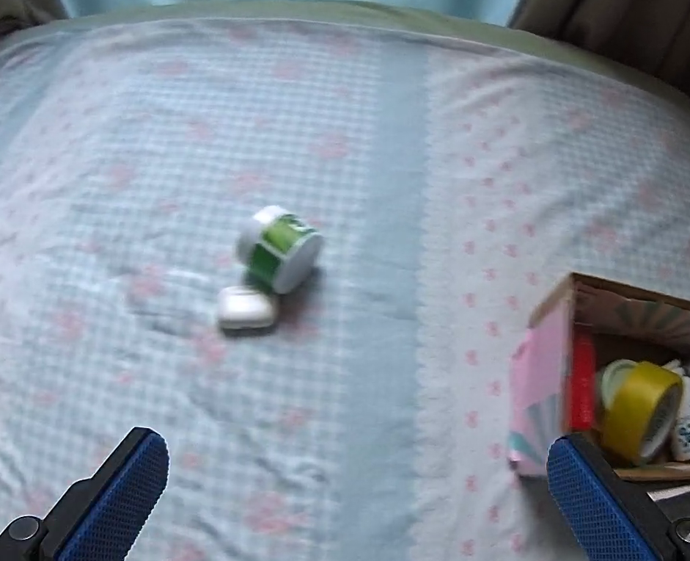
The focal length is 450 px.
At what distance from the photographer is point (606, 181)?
52.9 centimetres

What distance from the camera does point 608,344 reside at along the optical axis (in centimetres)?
42.2

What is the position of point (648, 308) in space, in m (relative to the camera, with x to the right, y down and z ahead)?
(0.291, 0.022, 0.362)

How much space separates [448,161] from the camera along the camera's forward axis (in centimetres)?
52.7

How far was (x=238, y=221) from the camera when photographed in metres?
0.480

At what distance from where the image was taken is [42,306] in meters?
0.425

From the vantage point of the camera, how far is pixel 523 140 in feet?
1.806

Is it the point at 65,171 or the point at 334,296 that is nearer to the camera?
the point at 334,296

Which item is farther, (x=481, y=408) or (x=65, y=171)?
(x=65, y=171)

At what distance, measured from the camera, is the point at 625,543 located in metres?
0.064

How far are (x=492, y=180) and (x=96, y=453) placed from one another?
20.81 inches

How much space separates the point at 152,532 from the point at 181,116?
0.494m

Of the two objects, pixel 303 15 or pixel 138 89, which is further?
pixel 303 15

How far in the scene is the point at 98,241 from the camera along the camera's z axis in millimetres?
465

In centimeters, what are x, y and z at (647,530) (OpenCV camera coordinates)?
(5.7, 4.7, 6.2)

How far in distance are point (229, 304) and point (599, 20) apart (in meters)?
0.804

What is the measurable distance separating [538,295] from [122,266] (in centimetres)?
45.3
